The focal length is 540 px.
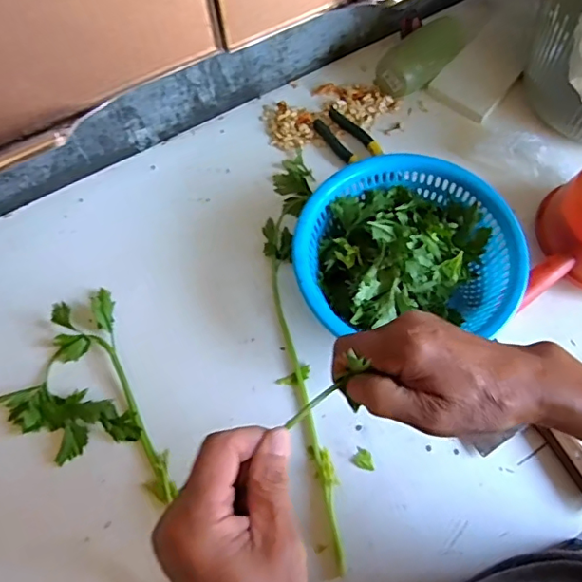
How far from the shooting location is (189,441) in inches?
24.23

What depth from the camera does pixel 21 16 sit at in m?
0.730

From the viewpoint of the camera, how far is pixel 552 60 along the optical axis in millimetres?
681

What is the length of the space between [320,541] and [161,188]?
47.8 centimetres

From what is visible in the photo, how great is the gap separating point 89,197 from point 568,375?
2.067 feet

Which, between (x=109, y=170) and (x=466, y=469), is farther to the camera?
(x=109, y=170)

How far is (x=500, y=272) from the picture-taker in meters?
0.609

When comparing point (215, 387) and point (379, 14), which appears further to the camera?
point (379, 14)

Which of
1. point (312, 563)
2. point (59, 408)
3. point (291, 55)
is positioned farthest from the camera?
point (291, 55)

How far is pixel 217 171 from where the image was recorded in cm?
75.3

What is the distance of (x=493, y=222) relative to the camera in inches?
24.55

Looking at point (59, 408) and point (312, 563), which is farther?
point (59, 408)

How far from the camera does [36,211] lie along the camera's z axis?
0.734 m

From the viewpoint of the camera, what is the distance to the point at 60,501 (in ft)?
1.971

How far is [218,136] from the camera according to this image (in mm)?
778

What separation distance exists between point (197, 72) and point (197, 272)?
26.2cm

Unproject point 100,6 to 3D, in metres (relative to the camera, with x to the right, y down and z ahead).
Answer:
(-0.267, -0.403, 0.764)

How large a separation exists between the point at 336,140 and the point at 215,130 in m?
0.179

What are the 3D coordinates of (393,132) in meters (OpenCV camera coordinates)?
(0.152, -0.236, 0.772)

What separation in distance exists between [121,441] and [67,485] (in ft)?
0.211

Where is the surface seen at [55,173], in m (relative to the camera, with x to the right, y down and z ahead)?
(-0.299, -0.154, 0.720)

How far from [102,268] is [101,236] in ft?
0.149

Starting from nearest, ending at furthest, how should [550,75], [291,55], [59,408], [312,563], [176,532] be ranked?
[176,532], [312,563], [59,408], [550,75], [291,55]
